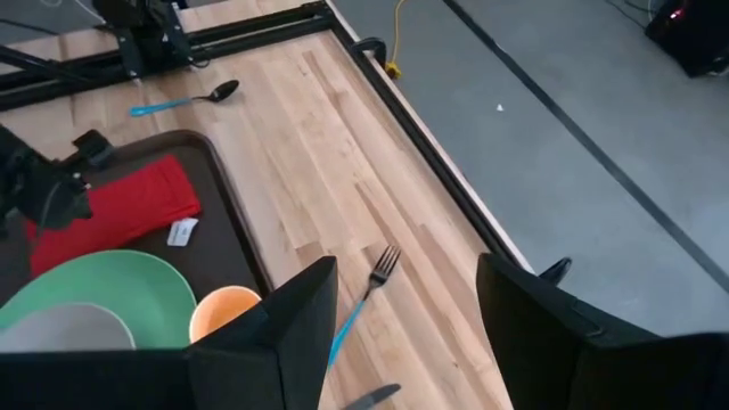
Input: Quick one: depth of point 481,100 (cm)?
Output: Looking through the camera, point 481,100 is about 201 cm away.
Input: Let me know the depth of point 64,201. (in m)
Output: Point 64,201 sits 0.42 m from the camera.
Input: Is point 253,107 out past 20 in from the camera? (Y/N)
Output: Y
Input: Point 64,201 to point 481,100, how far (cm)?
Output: In the real scene, point 64,201 and point 481,100 are separated by 194 cm, point to point.
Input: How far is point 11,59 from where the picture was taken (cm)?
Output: The depth of point 11,59 is 60 cm.
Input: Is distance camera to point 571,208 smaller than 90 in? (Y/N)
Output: Y
